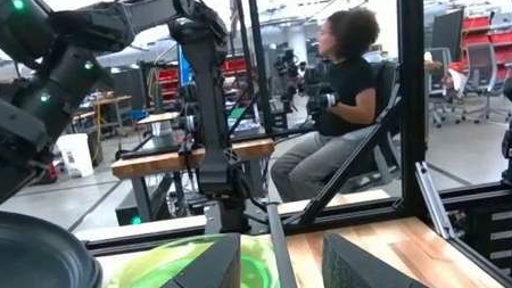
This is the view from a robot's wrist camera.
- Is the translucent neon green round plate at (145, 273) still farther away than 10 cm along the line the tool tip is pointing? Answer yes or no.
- Yes
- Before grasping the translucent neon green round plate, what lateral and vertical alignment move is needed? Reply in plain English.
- Aligning the claw with the translucent neon green round plate in the tool frame takes 11.8 cm to the left and 15.0 cm down.
